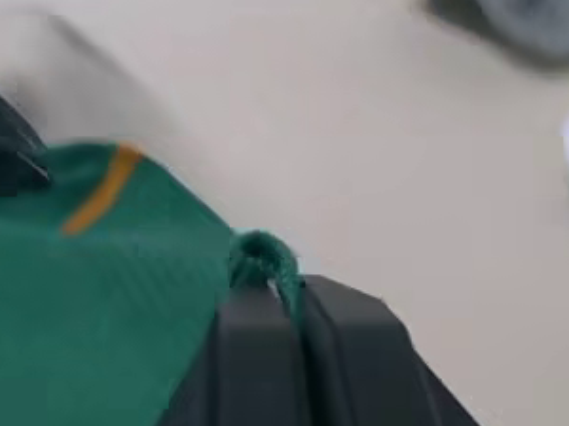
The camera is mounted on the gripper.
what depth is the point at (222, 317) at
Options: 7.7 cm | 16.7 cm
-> 7.7 cm
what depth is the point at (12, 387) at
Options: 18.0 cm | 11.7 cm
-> 18.0 cm
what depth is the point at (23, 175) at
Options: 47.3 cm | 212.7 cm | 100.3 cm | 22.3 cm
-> 22.3 cm
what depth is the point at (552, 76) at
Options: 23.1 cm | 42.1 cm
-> 23.1 cm
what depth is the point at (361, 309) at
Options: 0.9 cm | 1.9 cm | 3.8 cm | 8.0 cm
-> 8.0 cm
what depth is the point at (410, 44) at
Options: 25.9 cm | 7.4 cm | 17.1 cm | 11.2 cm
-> 25.9 cm
